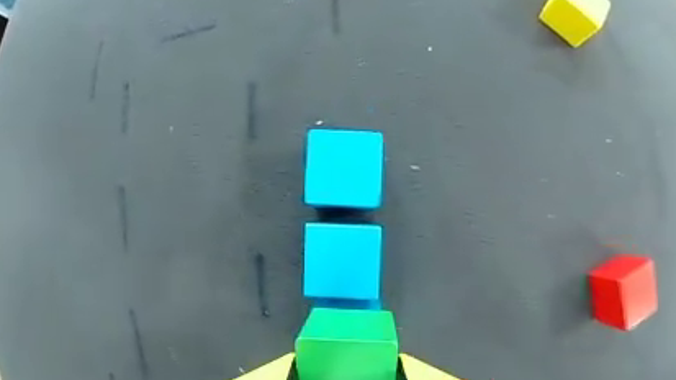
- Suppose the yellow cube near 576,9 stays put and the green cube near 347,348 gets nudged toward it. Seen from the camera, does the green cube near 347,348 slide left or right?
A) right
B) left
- A) right
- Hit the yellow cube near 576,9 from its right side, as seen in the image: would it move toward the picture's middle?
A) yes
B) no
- A) yes
